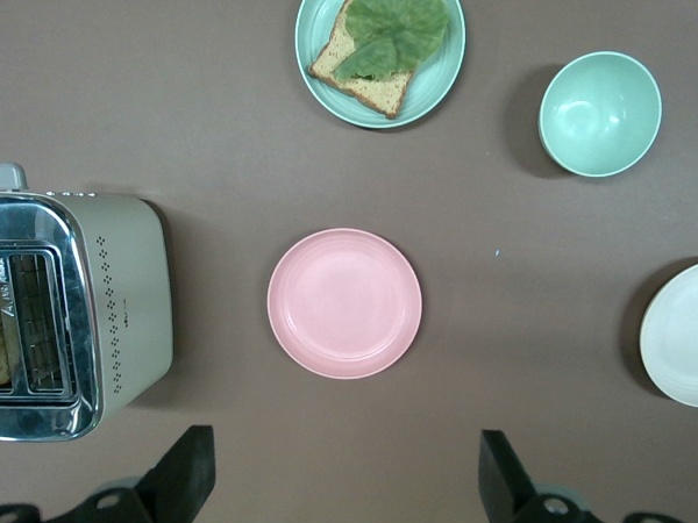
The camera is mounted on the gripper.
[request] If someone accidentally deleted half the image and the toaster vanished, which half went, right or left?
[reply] left
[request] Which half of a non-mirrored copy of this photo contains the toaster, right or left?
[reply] left
